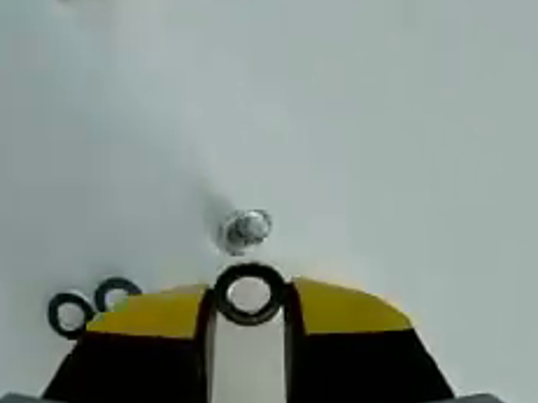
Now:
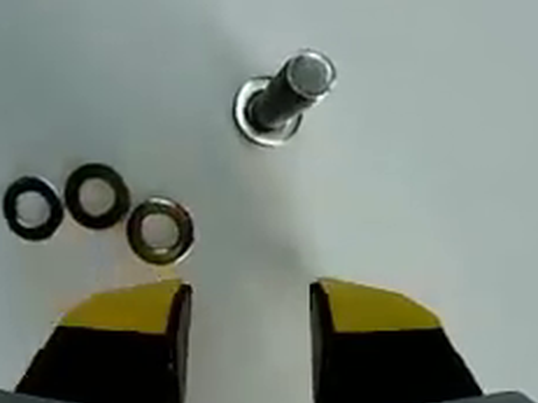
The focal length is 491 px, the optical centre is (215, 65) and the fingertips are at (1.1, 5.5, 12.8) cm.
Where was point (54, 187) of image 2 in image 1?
[86, 298]
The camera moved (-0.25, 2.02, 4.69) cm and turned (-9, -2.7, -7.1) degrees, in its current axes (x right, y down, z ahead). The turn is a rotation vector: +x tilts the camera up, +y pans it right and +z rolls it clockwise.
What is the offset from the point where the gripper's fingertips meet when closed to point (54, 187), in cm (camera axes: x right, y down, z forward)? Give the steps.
Same point in image 1: (86, 298)
Lens distortion: too large to triangulate
Depth ≈ 14.1 cm
Right of the camera ≈ -4.9 cm
Down from the camera ≈ 3.7 cm
From the fingertips = (right, down, depth) - fingertips = (-4.9, 3.7, 14.1) - (1.1, 5.5, 12.8) = (-6.0, -1.8, 1.3) cm
Is that point where the fingertips would close? no
